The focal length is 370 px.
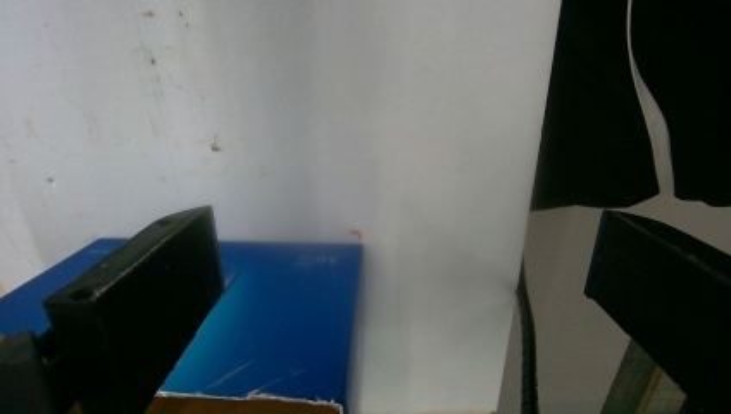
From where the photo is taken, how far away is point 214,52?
274 millimetres

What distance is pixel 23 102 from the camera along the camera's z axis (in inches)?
11.71

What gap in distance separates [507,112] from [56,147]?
1.209 ft

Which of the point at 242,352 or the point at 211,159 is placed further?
the point at 211,159

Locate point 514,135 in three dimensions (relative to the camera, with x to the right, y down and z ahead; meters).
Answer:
(0.116, -0.054, 0.285)

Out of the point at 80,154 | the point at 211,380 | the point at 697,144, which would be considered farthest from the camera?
the point at 697,144

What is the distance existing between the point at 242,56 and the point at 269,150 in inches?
2.86

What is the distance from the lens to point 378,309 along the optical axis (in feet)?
1.176

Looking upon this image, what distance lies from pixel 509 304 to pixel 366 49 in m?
0.257

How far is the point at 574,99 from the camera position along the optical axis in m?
0.353

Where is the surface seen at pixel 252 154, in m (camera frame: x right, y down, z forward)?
(-0.090, -0.042, 0.303)

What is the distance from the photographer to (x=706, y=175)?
1.219 feet

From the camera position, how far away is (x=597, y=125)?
1.181ft

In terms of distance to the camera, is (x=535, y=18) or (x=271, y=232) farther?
(x=271, y=232)

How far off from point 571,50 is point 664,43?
0.243ft

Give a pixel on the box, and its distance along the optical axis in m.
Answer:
(276, 318), 0.241 m

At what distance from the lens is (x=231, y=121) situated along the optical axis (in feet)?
0.963

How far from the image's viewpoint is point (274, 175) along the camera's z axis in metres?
0.309
